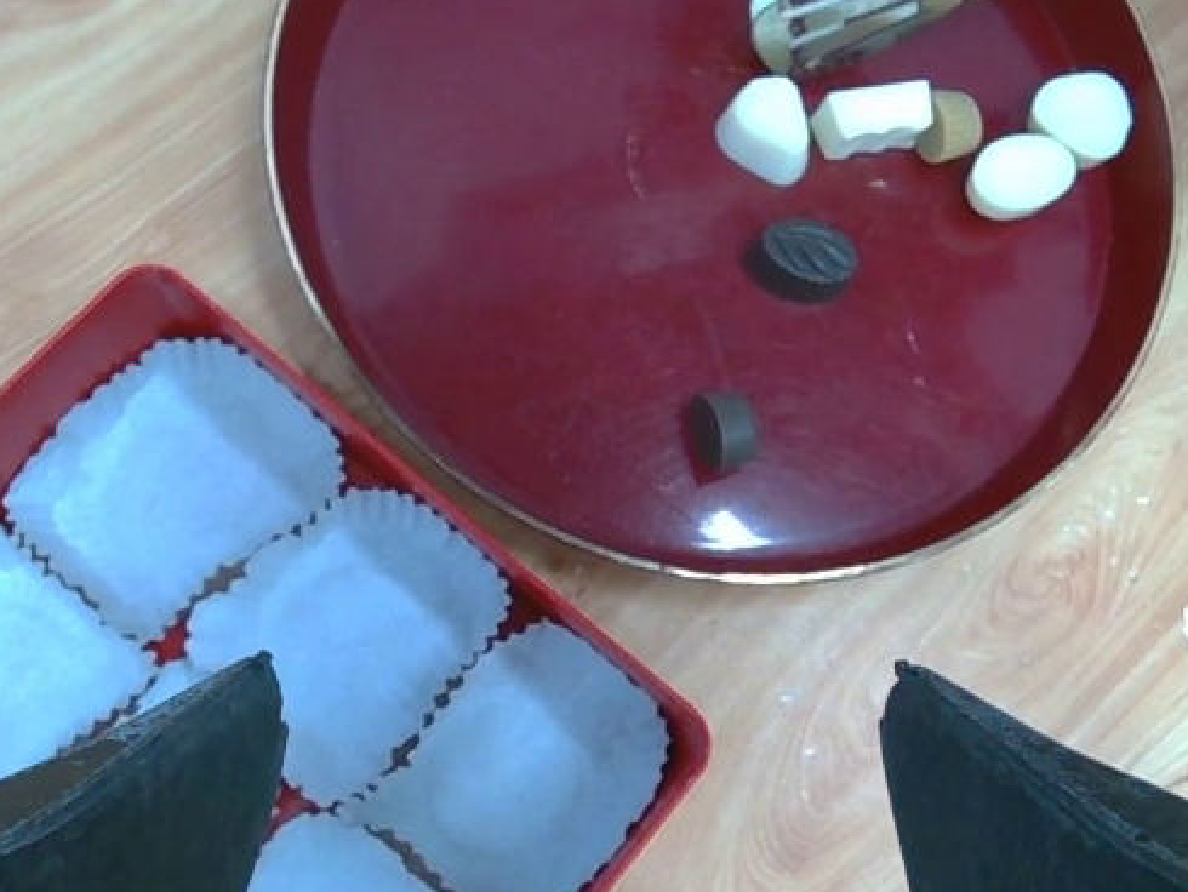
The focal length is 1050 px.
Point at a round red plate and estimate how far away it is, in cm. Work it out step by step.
Position in the image: (524, 216)
Opposite edges: (304, 273), (1167, 273)
Span in the image = 1167 - 304 = 863 px
Physical span ≈ 28.2 cm
Distance from the camera = focal length × physical span / span in the image = 1050 × 28.2 / 863 = 34.3 cm
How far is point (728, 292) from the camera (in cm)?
35.0
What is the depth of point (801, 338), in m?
0.350
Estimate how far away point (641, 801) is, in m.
0.301
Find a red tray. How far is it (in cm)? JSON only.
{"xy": [146, 309], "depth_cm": 29.0}
